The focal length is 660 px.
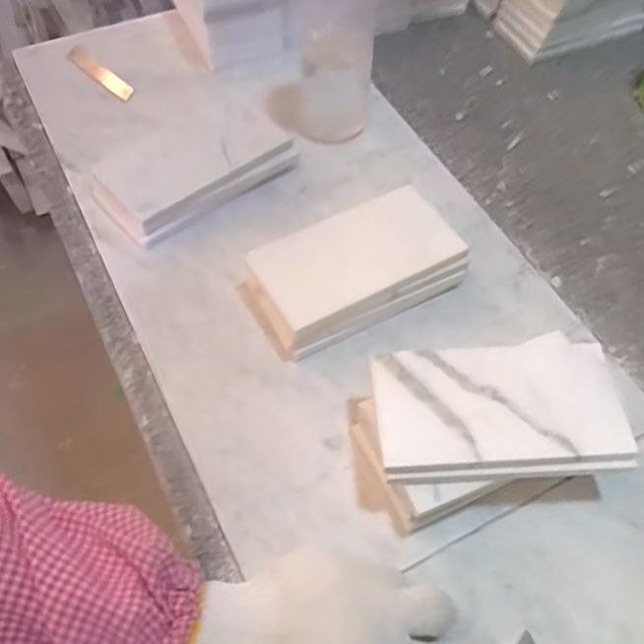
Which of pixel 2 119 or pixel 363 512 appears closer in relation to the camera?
pixel 363 512

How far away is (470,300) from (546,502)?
0.159 metres

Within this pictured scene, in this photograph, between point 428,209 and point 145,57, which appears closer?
point 428,209

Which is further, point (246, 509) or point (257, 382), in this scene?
point (257, 382)

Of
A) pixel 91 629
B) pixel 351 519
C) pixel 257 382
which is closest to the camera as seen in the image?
pixel 91 629

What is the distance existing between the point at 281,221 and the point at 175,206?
0.284 feet

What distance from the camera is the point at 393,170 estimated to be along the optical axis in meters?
0.591

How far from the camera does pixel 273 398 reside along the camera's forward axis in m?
0.455

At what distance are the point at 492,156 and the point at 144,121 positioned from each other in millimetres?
323

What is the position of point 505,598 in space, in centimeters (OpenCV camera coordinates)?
(10.8, 16.2, 38.7)

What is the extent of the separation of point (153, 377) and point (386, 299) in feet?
0.584

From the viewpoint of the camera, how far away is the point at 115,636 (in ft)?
0.957

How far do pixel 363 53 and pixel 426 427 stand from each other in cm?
36.3

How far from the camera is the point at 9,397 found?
139.4 cm

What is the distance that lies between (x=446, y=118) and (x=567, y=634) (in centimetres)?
46.6

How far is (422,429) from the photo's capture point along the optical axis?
0.384 metres

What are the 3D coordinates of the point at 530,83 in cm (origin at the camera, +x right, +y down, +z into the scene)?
(21.8, -25.0, 69.0)

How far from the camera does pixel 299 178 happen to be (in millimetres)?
570

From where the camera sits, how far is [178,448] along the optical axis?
0.440 metres

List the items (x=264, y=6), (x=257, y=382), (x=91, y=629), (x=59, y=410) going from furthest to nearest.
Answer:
(x=59, y=410) > (x=264, y=6) > (x=257, y=382) > (x=91, y=629)

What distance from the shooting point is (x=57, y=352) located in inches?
54.69

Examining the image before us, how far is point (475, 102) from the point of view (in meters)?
0.662

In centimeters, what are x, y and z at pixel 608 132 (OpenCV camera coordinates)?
(28.2, -18.7, 64.9)
